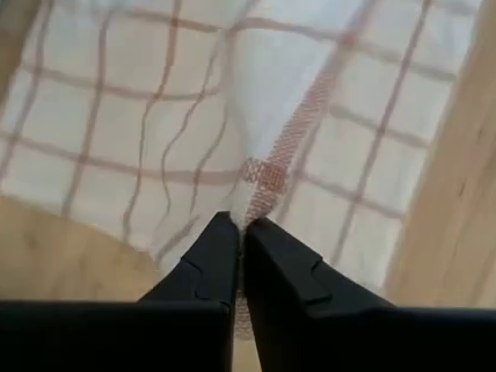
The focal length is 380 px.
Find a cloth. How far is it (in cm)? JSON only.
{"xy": [202, 29], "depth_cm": 33.1}
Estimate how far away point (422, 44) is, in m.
0.335
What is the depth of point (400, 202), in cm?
32.5
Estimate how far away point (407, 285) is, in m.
0.319
